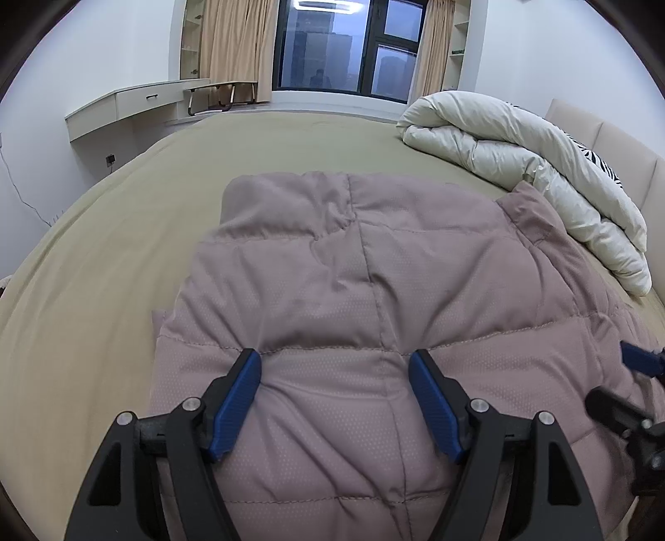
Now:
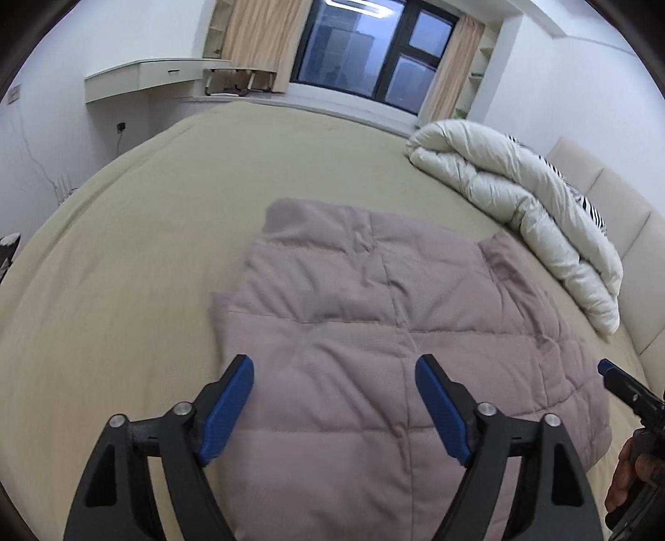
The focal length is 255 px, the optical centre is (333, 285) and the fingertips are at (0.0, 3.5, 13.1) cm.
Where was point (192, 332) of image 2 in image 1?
[135, 359]
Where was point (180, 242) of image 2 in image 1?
[137, 256]
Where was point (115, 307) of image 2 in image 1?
[70, 335]
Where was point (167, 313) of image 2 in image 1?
[113, 338]
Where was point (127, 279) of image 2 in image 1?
[83, 304]
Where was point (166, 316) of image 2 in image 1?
[112, 342]
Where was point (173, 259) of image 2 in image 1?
[127, 276]
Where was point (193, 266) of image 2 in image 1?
[145, 280]
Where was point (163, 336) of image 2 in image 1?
[107, 365]
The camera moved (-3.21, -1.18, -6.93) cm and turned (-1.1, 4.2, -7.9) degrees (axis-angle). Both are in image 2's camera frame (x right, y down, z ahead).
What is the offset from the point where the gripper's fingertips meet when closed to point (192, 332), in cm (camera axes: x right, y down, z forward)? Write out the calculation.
Same point in image 1: (135, 359)
Lens distortion: too large to triangulate
Estimated depth ~ 19.3 cm
Right of the camera ~ -12.2 cm
Down from the camera ~ 4.1 cm
From the fingertips = (right, down, depth) - fingertips = (-12.2, 4.1, 19.3) - (0.0, 3.5, 13.1) = (-12.2, 0.6, 6.2) cm
Between the fingers? no
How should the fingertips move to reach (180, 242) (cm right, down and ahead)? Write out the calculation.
Same point in image 1: (137, 256)
Lens distortion: too large to triangulate
Estimated depth ~ 26.2 cm
Right of the camera ~ -18.4 cm
Down from the camera ~ -5.1 cm
From the fingertips = (right, down, depth) - fingertips = (-18.4, -5.1, 26.2) - (0.0, 3.5, 13.1) = (-18.4, -8.6, 13.1) cm
Between the fingers? no
